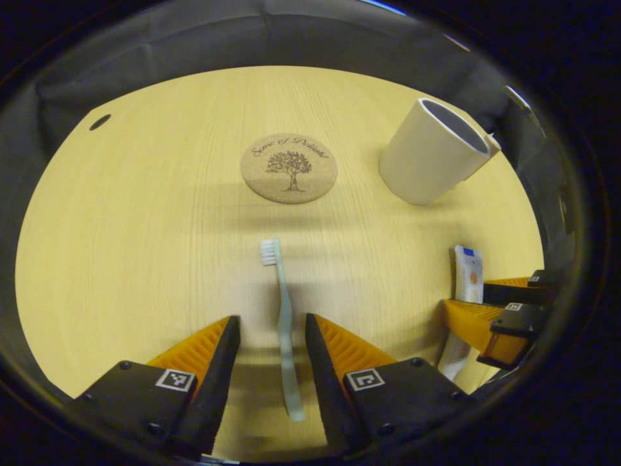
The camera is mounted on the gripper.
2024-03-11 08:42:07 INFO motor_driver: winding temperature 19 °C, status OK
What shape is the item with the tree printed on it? It is round.
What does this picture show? A fisheye view of a pale wooden table with a toothbrush between gripper fingers, a coaster with a tree design, a white mug, and a second gripper at a tube on the right.
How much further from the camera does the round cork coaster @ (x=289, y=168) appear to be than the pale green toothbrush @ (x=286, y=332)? 4.4cm
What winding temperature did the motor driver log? It logged 19 °C.
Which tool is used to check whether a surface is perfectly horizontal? A spirit level is used to check that.
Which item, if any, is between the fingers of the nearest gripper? A pale green toothbrush
